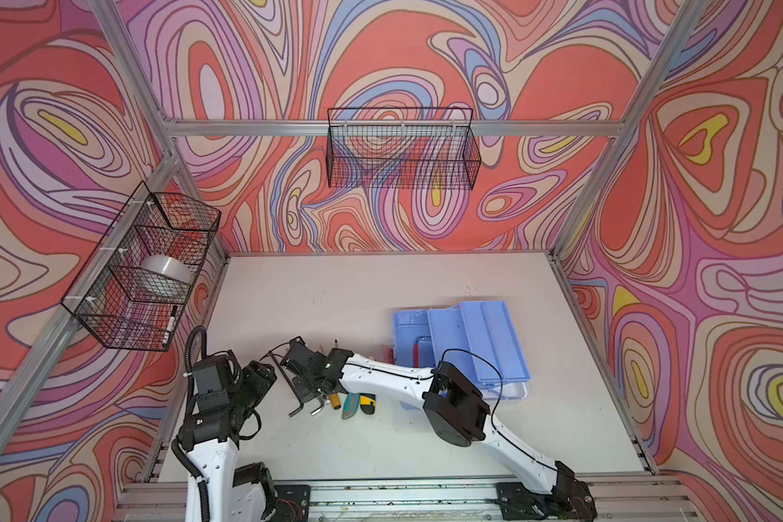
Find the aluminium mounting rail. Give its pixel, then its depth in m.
(140, 504), 0.759 m
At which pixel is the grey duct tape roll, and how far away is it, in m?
(171, 266), 0.753 m
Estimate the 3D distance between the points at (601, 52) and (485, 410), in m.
0.86
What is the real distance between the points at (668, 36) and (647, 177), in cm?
30.0
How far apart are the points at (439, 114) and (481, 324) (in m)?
0.57
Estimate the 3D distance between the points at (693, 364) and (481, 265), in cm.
63.9
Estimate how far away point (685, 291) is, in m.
0.75
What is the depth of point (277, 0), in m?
0.75
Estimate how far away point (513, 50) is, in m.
0.82
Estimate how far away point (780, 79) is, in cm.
58.7
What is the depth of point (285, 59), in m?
0.83
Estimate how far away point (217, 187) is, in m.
1.08
